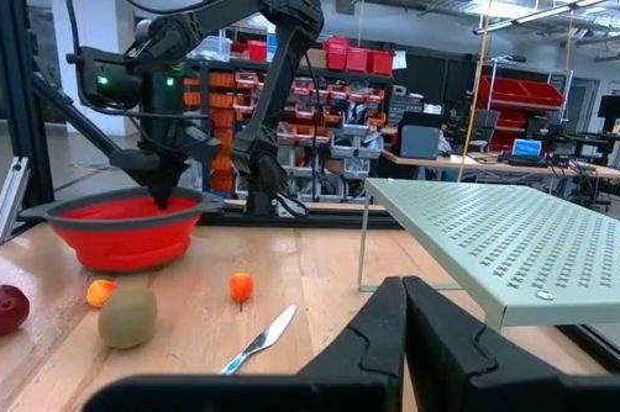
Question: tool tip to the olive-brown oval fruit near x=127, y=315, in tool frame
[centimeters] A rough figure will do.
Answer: left 23 / down 15 / forward 21

